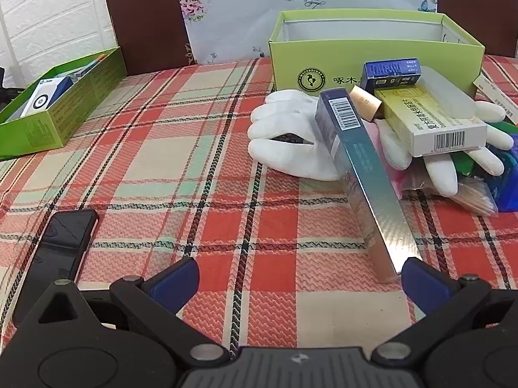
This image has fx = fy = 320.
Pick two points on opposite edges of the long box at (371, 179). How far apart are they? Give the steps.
Physical size ≈ 3.3 cm
Endpoints: (345, 191), (387, 173)
Apparent size = √((387 − 345)² + (191 − 173)²) = 46 px
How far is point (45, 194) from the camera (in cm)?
31.4
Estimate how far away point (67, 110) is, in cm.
39.8
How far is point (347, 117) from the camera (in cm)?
22.6
